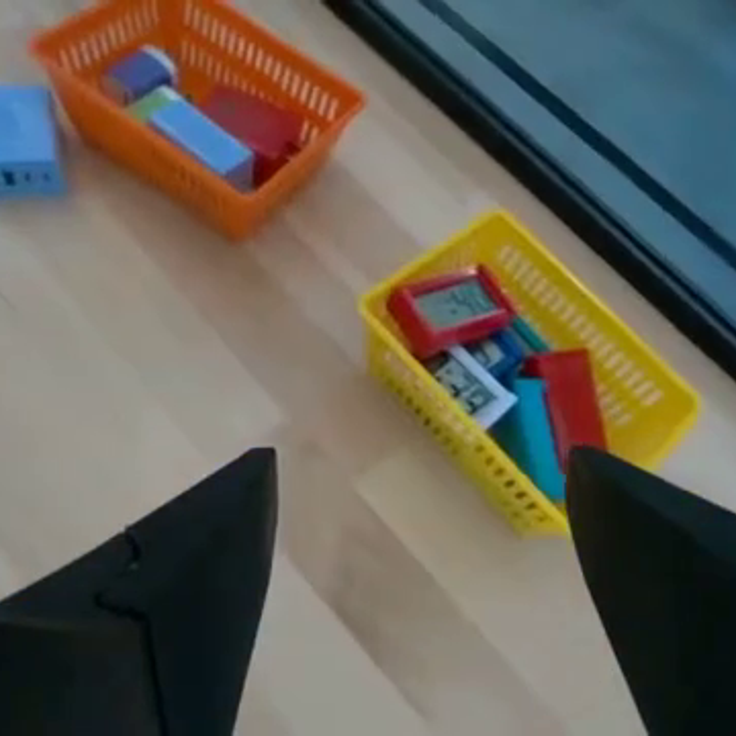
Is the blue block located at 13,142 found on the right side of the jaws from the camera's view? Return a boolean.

False

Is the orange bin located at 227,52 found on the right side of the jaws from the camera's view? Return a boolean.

False

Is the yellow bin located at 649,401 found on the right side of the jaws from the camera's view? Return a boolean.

True

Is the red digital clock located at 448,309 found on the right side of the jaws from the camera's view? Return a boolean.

True

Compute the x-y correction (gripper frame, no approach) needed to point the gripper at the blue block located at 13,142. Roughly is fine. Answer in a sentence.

In the end effector's frame, pointing the fingers straight at the blue block located at 13,142 calls for a shift of 20 centimeters left and 4 centimeters up.

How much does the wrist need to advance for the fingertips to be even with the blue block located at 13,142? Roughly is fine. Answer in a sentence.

The forward distance from the fingertips along the approach axis to the blue block located at 13,142 is 28 centimeters.

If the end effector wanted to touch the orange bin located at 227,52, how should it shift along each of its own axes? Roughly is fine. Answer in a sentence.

In the end effector's frame, the offset from the fingertips to the orange bin located at 227,52 is 10 centimeters left, 9 centimeters up and 36 centimeters forward.

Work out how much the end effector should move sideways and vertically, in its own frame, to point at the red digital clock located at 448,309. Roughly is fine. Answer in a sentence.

The alignment correction needed for the red digital clock located at 448,309 in the gripper frame is 3 centimeters right and 4 centimeters down.

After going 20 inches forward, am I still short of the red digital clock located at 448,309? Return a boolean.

False

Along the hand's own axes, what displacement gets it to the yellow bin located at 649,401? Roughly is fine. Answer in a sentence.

The fingertips will meet the yellow bin located at 649,401 after a gripper-frame move of 14 centimeters right, 9 centimeters down and 23 centimeters forward.

